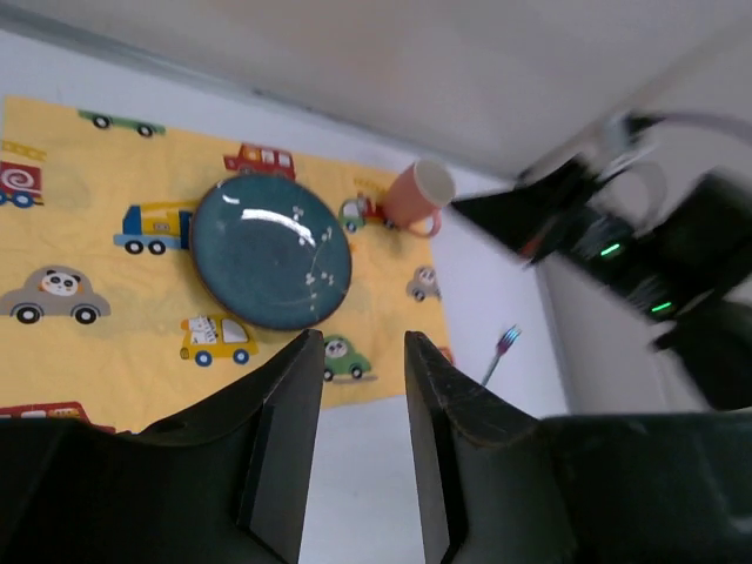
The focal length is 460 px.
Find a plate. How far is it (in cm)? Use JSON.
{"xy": [270, 249], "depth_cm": 59.2}
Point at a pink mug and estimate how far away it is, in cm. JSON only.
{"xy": [421, 190], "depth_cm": 65.5}
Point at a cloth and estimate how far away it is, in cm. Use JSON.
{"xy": [111, 320], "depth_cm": 46.8}
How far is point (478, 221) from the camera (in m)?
0.41
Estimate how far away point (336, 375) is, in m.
0.59
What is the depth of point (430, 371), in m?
0.10
